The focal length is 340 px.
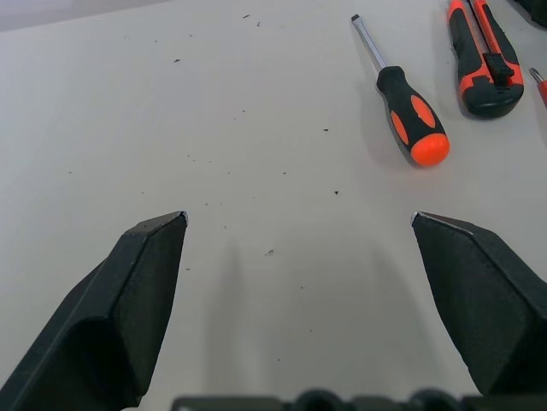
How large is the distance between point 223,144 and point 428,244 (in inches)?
6.27

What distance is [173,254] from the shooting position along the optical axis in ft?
0.302

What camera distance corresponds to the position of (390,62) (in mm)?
252

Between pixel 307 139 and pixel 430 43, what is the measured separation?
13.6cm

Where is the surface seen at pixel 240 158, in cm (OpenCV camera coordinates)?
(-2.1, -3.1, 21.7)

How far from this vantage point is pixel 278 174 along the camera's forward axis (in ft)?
0.679

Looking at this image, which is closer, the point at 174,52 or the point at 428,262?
the point at 428,262

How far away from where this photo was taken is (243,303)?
16.5 cm

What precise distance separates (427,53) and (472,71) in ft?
0.137

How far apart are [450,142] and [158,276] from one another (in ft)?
0.649

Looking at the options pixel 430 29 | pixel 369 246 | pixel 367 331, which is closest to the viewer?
pixel 367 331

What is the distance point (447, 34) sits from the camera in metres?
0.262

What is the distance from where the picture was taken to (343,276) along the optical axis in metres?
0.167

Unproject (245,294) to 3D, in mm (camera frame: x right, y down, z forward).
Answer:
(-14, 43, 167)

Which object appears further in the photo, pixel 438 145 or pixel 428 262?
pixel 438 145

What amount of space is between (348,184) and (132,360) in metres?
0.158

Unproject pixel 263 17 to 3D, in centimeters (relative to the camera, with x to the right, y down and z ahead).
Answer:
(-0.9, -17.2, 30.2)

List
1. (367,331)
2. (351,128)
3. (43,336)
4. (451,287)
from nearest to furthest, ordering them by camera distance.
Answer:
(43,336)
(451,287)
(367,331)
(351,128)

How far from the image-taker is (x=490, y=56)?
22.7 centimetres

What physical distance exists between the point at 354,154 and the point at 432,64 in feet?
0.345

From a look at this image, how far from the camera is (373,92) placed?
0.779 ft

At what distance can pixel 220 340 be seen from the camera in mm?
156

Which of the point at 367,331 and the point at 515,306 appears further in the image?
the point at 367,331
